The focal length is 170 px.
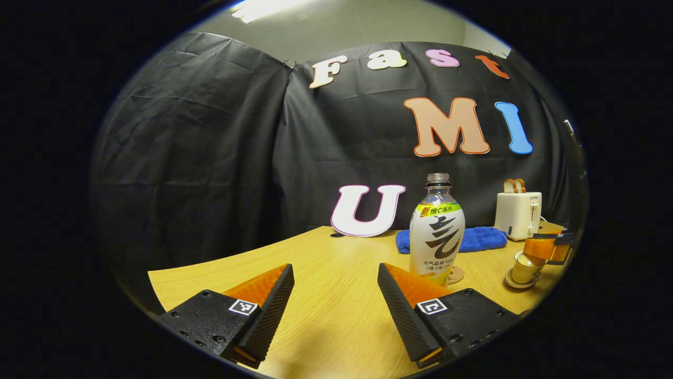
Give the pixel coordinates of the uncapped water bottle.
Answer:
[437, 237]

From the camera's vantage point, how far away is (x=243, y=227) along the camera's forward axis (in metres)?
0.714

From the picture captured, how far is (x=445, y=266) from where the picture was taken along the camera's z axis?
175 millimetres

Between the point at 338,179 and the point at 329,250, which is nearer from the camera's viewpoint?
the point at 329,250

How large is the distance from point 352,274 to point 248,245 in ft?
2.093

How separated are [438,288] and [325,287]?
24.6 cm

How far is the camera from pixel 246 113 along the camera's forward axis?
709mm

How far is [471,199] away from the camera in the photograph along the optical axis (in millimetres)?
609

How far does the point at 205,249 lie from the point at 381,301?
0.742m

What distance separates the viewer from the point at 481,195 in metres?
0.580

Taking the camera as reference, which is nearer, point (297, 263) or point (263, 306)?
point (263, 306)

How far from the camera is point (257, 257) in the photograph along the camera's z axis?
409mm

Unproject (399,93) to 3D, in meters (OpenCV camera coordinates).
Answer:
(0.297, -0.556, 0.667)

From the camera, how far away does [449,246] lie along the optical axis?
0.170 meters

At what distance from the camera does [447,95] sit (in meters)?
0.561

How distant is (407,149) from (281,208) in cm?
70.8

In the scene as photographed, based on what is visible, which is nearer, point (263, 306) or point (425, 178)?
point (263, 306)

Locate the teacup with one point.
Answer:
(524,269)

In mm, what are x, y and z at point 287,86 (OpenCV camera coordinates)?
(-359, -827, 898)
